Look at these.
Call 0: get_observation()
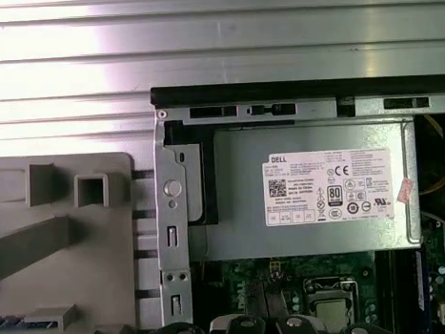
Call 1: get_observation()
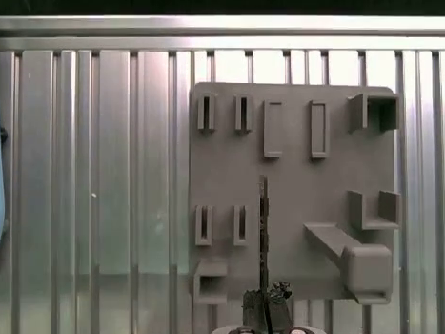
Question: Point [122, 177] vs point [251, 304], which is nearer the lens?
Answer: point [251, 304]

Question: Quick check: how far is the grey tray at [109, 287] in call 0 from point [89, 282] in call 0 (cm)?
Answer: 1.9

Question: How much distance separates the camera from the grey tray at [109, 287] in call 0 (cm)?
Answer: 38.0

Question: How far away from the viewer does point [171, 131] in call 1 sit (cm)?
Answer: 38.7

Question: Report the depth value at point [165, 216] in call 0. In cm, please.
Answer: 21.2

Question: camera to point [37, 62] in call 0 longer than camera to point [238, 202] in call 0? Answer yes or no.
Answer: Yes

